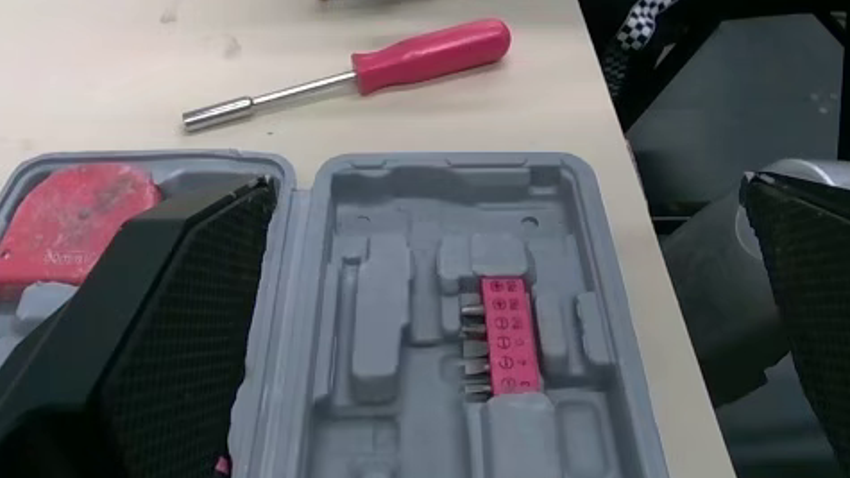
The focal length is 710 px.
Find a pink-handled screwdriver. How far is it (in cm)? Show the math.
Pixel: (471, 45)
Opposite edges: (182, 121), (509, 35)
Apparent span = sqrt((509 - 182)^2 + (121 - 35)^2) = 338 px
Physical span: about 16.9 cm
Distance from the camera = focal length * physical span / apparent span = 710 * 16.9 / 338 = 35.5 cm
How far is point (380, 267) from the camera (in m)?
0.267
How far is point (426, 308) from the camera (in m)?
0.257
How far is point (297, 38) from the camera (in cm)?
40.1
